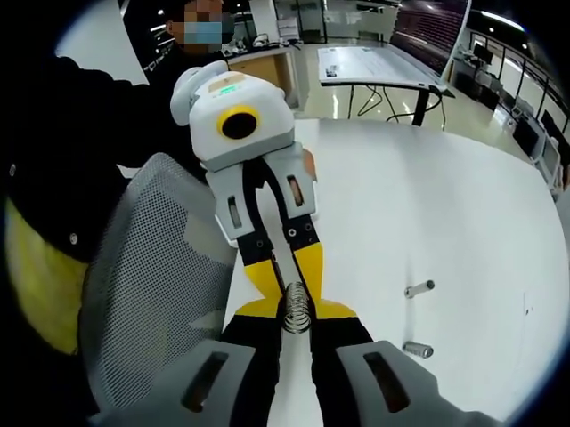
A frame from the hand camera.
Query: what depth is the spot at (261,303) at
[cm]
Result: 9.9 centimetres
Query: Which one is farther, camera-wise: the spring located at (298,307) or the spot at (186,214)?
Result: the spot at (186,214)
Query: What's the camera depth reading for the spot at (416,157) in cm?
Result: 31.7 centimetres
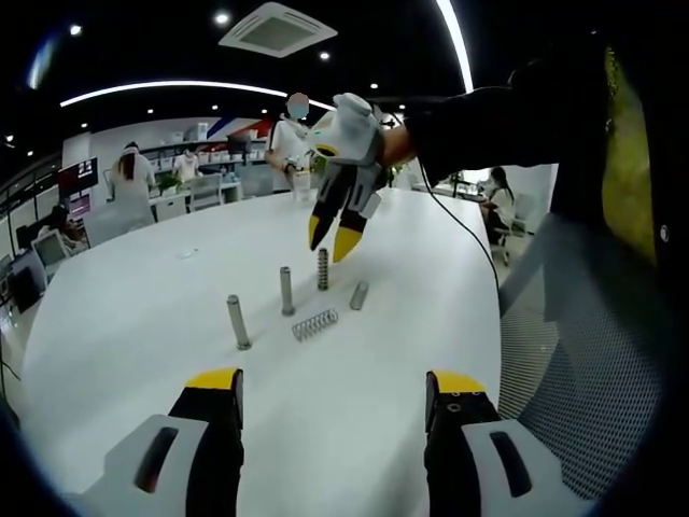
Query: what depth is the spot at (234,124) at
[cm]
Result: 444.2 centimetres
Query: Which one is farther, camera-wise: the spot at (193,429) or the spring located at (322,269)?
Result: the spring located at (322,269)
Query: What's the camera depth reading for the spot at (383,98) in cm?
Result: 396.0 centimetres
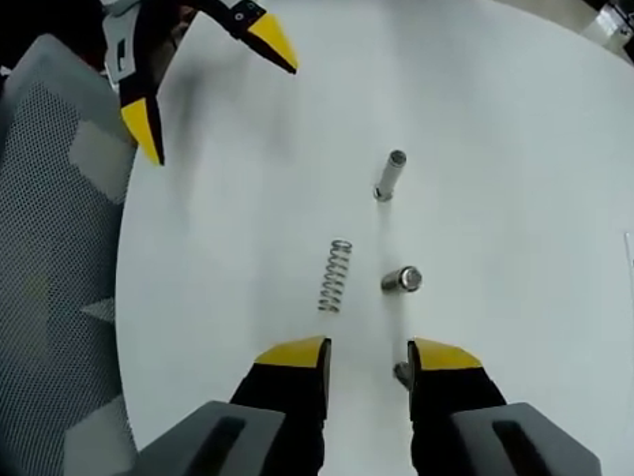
Query: what depth is the spot at (237,96) at
[cm]
Result: 26.2 centimetres
Query: Which one is farther, camera-wise: the spot at (149,135) or the loose spring located at (336,274)?
Result: the loose spring located at (336,274)
Query: What's the camera depth reading for the spot at (329,442) in cm?
Result: 18.4 centimetres
